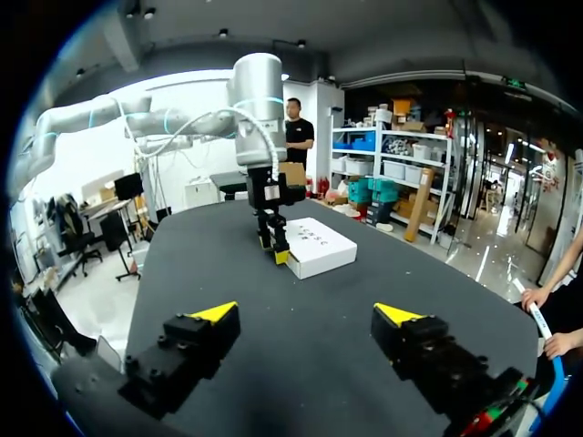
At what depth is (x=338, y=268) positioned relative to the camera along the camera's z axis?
1.335ft

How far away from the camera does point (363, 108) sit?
3.041m

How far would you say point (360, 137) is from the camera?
319.7 cm

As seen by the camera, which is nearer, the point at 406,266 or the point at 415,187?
the point at 406,266

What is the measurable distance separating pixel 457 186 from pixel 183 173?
4.275m

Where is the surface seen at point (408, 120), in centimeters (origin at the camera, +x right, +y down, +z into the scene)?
(143.0, -156.2, 201.2)

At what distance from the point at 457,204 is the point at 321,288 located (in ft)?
8.231

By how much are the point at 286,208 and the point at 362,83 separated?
11.691ft

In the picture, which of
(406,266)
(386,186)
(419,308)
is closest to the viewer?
(419,308)

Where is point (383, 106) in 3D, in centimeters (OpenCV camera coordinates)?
(132.5, -214.3, 247.9)

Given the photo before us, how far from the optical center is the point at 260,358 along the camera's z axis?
20.7 centimetres

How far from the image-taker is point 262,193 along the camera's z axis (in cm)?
34.0

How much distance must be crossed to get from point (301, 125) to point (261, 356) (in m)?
2.216

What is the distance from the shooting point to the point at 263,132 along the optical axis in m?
0.279

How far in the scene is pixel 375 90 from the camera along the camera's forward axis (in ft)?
8.813

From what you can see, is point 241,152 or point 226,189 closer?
point 241,152

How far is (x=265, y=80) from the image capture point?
0.261 meters

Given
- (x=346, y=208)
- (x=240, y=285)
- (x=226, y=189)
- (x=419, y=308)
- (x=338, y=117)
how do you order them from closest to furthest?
(x=419, y=308) < (x=240, y=285) < (x=226, y=189) < (x=346, y=208) < (x=338, y=117)

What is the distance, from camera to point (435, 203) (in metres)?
2.068

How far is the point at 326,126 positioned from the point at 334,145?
454 millimetres

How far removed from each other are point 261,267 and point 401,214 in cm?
270.3

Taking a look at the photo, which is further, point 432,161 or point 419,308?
point 432,161

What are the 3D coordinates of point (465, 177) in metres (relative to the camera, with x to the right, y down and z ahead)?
(1.929, -0.683, 1.622)
